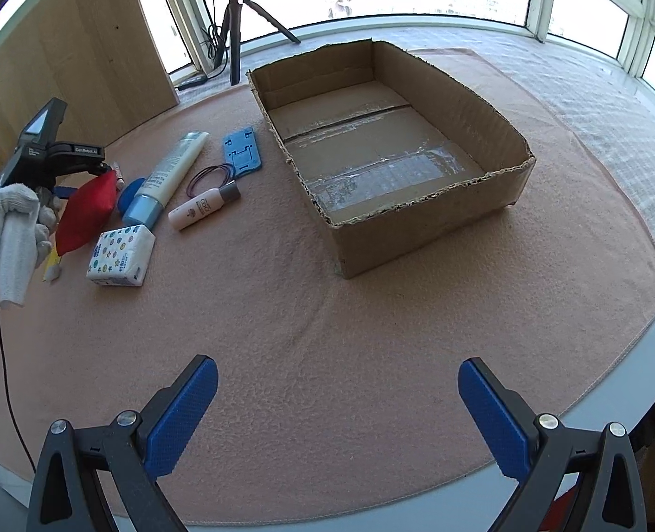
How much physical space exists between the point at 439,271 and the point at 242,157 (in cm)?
22.0

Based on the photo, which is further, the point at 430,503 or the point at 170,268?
the point at 170,268

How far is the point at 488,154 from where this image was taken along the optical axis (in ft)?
0.68

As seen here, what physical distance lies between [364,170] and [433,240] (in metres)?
0.09

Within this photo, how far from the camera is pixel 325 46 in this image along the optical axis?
266 mm

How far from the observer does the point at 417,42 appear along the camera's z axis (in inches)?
16.05

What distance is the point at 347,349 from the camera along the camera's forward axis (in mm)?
178

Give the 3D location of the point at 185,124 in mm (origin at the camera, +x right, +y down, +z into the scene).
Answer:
(-213, -213, 352)

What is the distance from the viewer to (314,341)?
0.601ft

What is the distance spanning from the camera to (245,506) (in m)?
0.13

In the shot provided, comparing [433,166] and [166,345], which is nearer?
[166,345]

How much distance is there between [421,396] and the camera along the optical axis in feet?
0.51

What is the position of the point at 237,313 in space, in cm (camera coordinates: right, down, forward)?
(-6.6, 3.5, 20.1)

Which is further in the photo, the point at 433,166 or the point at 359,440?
the point at 433,166

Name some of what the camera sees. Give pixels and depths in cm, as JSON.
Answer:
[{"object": "tissue pack", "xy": [120, 255], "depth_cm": 21.2}, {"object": "blue round lid", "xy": [129, 193], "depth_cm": 27.7}, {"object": "lotion tube", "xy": [169, 176], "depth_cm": 26.0}, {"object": "small bottle", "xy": [203, 207], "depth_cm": 23.8}, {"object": "open cardboard box", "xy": [428, 227], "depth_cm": 17.4}, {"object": "blue stand", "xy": [243, 151], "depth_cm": 27.9}]

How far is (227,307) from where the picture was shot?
204mm

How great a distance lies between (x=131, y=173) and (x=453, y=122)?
0.41 metres

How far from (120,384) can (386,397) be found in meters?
0.22
